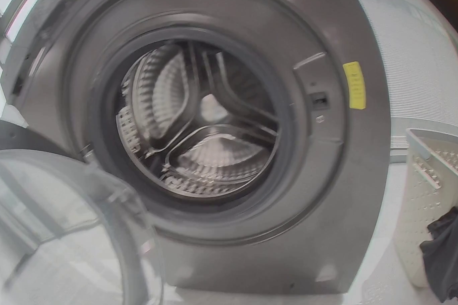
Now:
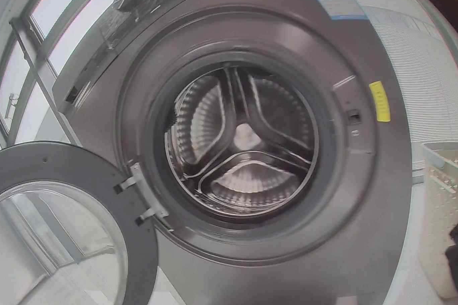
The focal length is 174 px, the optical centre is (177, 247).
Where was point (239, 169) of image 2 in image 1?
[208, 142]
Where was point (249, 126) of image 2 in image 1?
[214, 97]
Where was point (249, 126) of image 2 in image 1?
[215, 97]
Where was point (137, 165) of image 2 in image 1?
[91, 152]
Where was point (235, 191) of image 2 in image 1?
[204, 165]
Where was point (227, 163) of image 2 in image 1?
[193, 136]
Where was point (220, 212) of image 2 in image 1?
[183, 193]
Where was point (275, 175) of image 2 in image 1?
[247, 147]
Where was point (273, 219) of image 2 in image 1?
[233, 203]
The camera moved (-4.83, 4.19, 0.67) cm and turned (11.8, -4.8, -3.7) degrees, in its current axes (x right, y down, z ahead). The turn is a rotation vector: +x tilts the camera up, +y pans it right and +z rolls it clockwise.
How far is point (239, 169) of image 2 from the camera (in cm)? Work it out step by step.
Match in image 1: (208, 142)
Lens distortion: too large to triangulate
Estimated depth ≈ 51.0 cm
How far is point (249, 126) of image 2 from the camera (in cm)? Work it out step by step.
Match in image 1: (215, 97)
Lens distortion: too large to triangulate
Estimated depth ≈ 40.9 cm
